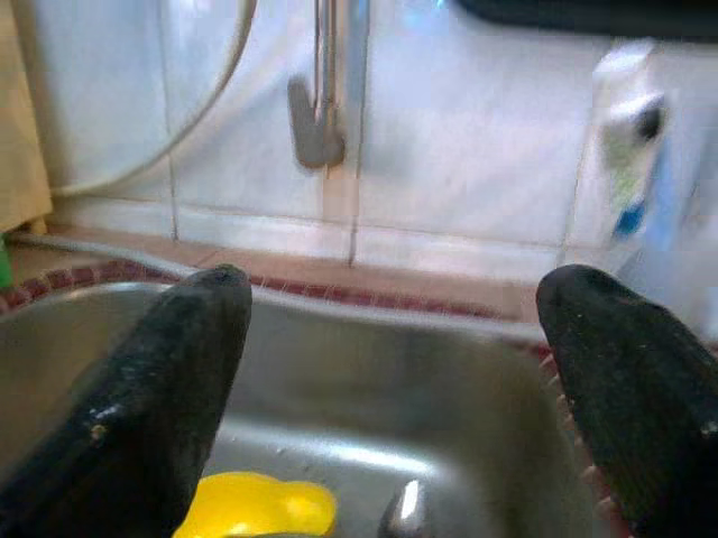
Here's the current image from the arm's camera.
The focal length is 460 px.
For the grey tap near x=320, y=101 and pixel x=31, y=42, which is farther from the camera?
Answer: Pixel x=31, y=42
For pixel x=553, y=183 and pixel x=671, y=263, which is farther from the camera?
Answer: Pixel x=553, y=183
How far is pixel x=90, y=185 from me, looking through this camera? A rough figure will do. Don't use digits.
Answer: Eighteen inches
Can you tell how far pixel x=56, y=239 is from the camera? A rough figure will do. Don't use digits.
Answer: Seventeen inches
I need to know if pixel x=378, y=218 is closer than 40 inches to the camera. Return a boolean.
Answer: True
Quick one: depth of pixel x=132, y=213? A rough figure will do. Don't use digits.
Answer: Nineteen inches
